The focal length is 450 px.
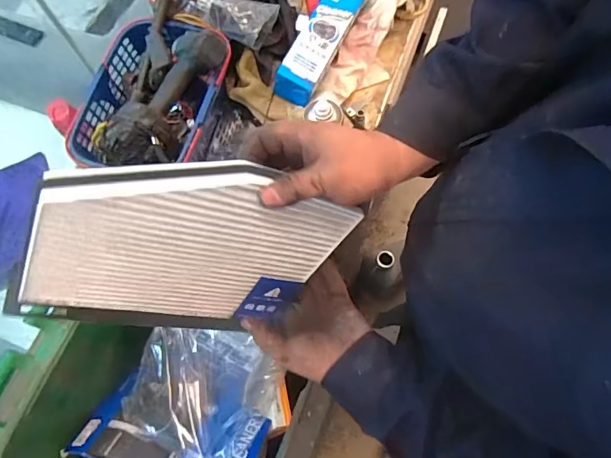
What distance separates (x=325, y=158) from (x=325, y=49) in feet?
1.654

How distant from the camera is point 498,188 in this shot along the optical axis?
0.321 metres

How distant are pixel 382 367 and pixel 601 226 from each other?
236 millimetres

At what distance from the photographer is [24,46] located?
99.7cm

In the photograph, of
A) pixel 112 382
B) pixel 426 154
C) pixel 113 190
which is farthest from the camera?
pixel 112 382

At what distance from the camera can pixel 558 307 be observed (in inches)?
9.58

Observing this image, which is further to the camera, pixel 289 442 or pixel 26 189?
pixel 26 189

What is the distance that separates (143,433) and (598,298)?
842 millimetres

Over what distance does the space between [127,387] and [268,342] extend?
606 mm

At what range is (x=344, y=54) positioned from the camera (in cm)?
85.1

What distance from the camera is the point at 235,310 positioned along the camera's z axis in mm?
511

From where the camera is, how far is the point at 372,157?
1.232 ft

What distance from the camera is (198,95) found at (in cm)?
81.5

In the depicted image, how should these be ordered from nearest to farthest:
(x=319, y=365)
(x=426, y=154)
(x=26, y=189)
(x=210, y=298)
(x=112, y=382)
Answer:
(x=426, y=154), (x=319, y=365), (x=210, y=298), (x=112, y=382), (x=26, y=189)

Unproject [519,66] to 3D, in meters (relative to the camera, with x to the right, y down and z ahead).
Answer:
(0.164, -0.124, 0.346)

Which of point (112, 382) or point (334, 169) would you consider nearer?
point (334, 169)

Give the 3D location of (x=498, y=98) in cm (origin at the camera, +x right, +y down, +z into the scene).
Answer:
(15.3, -10.4, 35.7)

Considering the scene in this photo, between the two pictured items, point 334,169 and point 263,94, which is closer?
point 334,169

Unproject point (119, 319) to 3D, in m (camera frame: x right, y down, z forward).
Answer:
(-0.194, 0.095, 0.463)

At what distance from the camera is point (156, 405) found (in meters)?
0.888

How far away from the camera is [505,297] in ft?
0.934

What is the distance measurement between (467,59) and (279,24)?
1.734ft

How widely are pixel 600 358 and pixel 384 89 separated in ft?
2.421
